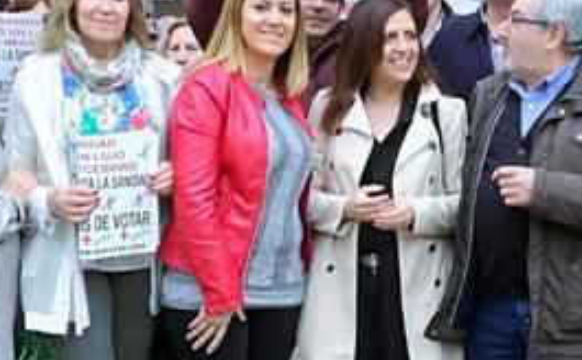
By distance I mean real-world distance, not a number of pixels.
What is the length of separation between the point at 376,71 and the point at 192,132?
2.08ft

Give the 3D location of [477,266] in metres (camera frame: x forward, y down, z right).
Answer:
(4.03, 0.27, 0.58)

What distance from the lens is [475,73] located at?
4613 mm

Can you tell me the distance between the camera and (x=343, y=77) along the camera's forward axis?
164 inches

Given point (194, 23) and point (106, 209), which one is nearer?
point (106, 209)

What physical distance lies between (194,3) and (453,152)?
1.07 metres

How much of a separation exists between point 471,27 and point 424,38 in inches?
11.6

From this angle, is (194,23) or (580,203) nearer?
(580,203)

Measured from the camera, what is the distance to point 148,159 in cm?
397

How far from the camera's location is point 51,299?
3.89 metres

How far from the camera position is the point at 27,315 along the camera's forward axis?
390 centimetres

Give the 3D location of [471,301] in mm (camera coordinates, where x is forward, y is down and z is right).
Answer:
(4067, 381, 562)

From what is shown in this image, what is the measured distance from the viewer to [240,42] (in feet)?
13.3

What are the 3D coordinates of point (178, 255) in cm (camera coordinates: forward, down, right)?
(400, 23, -33)

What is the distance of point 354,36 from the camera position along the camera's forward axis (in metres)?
4.14

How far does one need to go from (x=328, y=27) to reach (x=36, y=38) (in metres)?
1.11

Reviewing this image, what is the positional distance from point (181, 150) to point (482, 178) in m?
0.91

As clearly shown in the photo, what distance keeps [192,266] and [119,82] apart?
0.60 m

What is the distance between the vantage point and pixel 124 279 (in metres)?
4.06

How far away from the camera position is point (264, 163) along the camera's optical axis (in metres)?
3.96
